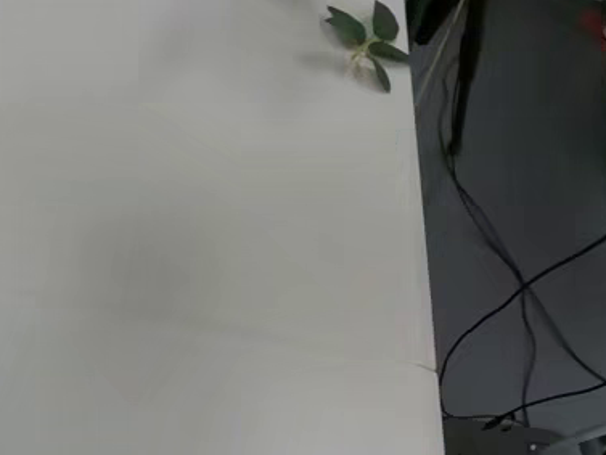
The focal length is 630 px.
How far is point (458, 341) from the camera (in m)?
1.471
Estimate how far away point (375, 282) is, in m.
0.484
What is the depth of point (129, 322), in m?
0.405
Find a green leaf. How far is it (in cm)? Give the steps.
Pixel: (346, 28)
Edges: (328, 7), (362, 41)
Apparent span = √((362 − 328)² + (41 − 7)²) = 48 px
Actual span ≈ 5.3 cm
Depth = focal length × actual span ÷ apparent span = 630 × 5.3 ÷ 48 = 69.6 cm
